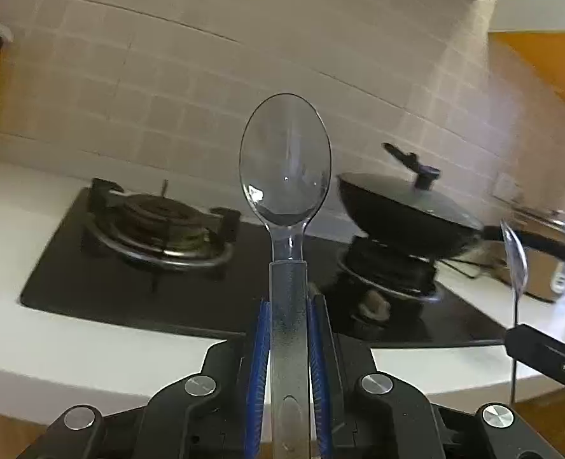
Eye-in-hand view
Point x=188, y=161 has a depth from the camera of 800 mm.
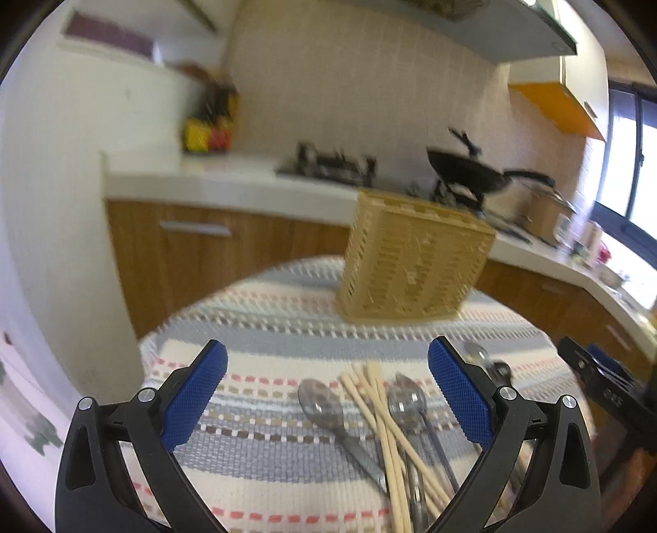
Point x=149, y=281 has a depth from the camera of 450 mm.
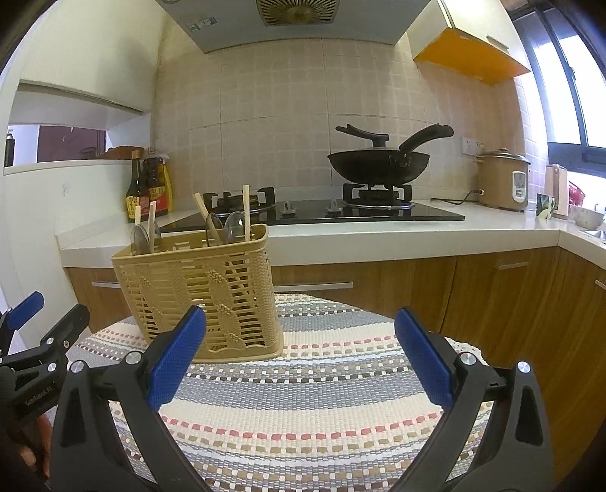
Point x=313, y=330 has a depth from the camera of 299 mm.
